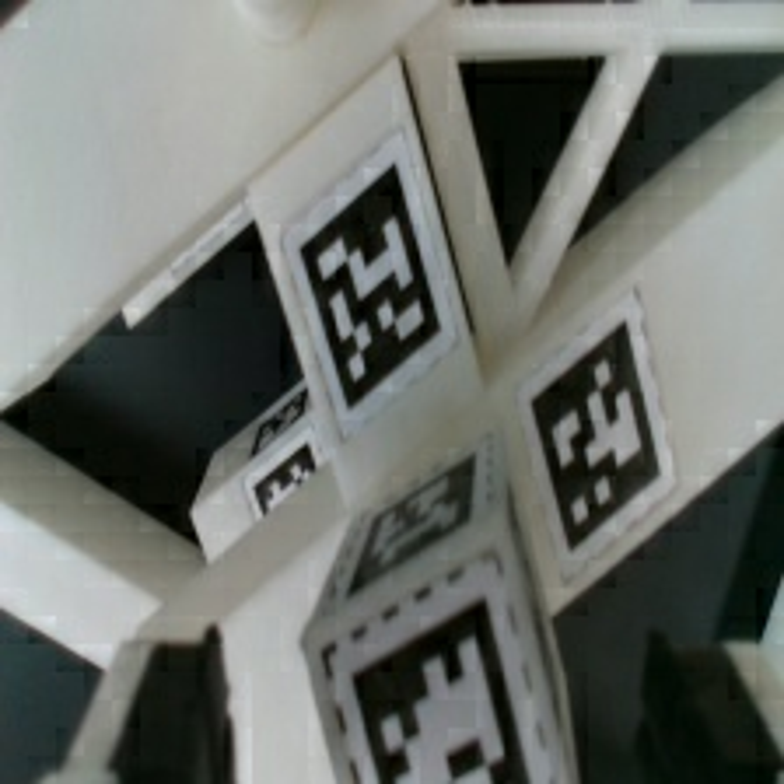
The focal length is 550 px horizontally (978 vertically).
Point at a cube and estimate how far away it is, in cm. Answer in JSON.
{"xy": [421, 642], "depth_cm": 7.8}
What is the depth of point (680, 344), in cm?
11.1
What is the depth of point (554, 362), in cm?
11.0
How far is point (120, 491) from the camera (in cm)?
20.9
